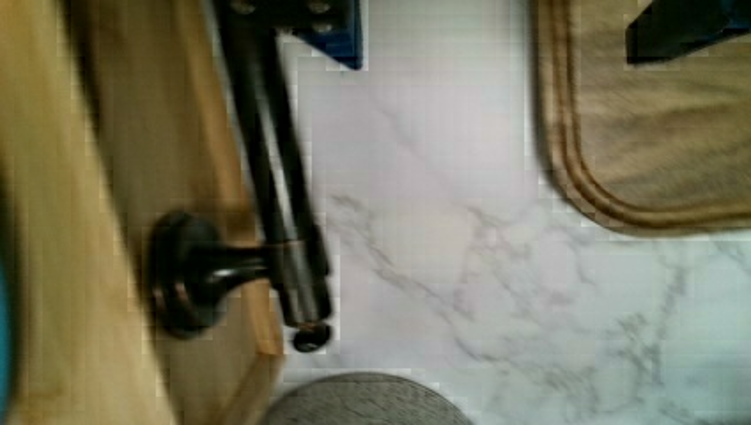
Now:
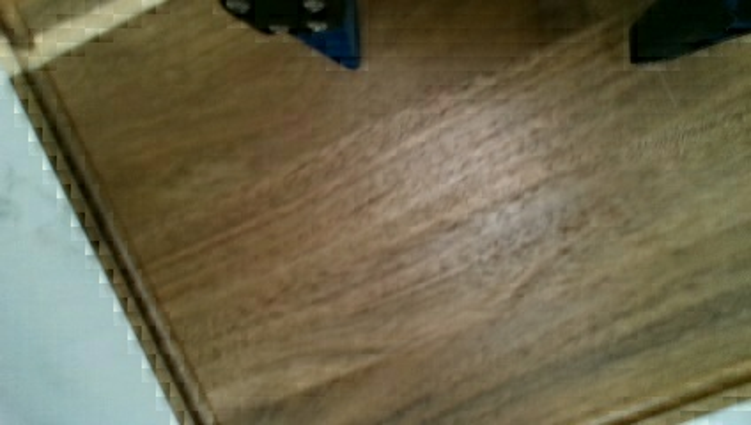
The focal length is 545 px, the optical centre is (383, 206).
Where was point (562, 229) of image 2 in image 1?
out of view
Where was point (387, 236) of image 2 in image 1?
out of view
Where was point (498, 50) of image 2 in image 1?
out of view
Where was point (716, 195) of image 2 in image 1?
out of view
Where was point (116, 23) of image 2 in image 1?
out of view
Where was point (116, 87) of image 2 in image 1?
out of view
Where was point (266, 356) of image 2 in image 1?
[637, 76]
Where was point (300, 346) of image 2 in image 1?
[670, 73]
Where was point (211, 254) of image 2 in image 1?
out of view
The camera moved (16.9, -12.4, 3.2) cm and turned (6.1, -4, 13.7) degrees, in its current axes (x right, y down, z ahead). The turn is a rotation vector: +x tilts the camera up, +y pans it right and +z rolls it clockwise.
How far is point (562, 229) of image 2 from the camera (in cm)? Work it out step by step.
Match in image 1: out of view, so can't triangulate
Depth ≈ 20.6 cm
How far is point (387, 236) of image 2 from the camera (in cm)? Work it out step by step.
Match in image 1: out of view, so can't triangulate
Depth ≈ 21.2 cm
